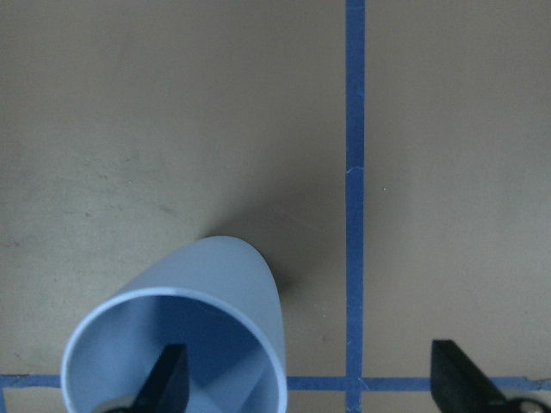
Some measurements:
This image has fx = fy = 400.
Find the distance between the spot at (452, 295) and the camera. Approx. 0.236 metres.
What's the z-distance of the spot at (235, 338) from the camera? Approx. 0.226 metres.
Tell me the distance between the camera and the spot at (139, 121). Approx. 0.223 metres.
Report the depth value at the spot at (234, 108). Approx. 0.219 metres.
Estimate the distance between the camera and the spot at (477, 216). Approx. 0.225 metres.
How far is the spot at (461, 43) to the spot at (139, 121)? Approx. 0.176 metres.
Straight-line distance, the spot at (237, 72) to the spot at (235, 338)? Approx. 0.147 metres.
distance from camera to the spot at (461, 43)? Approx. 0.207 metres.
